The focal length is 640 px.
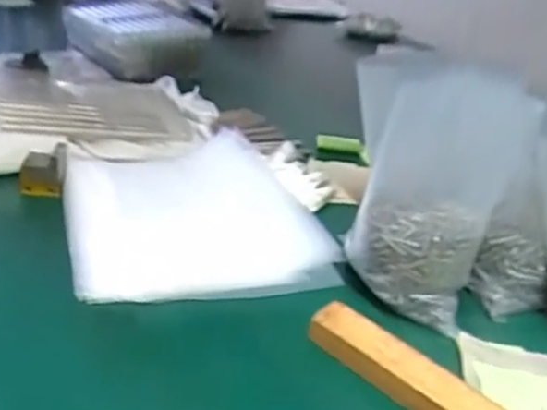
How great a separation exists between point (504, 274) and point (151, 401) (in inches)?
14.26

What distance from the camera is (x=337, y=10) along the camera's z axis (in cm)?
130.7

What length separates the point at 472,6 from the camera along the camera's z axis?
68.8cm

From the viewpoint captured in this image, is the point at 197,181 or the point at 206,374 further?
the point at 197,181

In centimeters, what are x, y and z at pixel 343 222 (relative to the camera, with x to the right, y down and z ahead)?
(8.4, 2.1, 78.0)

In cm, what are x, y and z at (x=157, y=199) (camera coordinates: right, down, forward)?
(-14.7, -0.6, 81.5)

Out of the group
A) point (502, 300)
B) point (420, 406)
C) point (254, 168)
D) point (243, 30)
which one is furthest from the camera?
point (243, 30)

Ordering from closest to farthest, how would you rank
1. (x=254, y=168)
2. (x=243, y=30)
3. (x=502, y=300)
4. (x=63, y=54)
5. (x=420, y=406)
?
(x=420, y=406)
(x=502, y=300)
(x=254, y=168)
(x=63, y=54)
(x=243, y=30)

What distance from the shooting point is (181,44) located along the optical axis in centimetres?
100.6

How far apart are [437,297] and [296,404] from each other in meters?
0.16

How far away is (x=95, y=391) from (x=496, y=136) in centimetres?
46.1

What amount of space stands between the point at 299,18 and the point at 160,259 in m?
0.62

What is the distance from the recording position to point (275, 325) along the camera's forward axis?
1.876 feet

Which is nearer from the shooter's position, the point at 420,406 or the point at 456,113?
the point at 420,406

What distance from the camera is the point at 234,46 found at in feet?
3.79

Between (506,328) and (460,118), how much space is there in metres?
0.23

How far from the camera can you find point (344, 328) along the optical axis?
539mm

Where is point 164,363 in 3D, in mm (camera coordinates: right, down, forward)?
(-104, 151, 611)

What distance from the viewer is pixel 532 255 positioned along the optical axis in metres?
0.60

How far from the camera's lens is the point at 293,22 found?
1.25m

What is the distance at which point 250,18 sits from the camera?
123.5 centimetres

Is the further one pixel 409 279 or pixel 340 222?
pixel 340 222

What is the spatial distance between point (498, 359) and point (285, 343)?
0.18 meters
